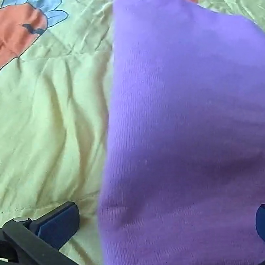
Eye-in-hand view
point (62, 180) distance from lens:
0.16 m
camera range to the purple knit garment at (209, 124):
0.17 m
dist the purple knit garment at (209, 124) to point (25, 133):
0.12 m
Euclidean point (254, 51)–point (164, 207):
0.20 m
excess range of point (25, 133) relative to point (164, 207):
0.03 m
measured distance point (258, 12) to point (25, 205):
0.46 m
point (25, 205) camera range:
0.15 m
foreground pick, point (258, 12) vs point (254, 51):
point (254, 51)
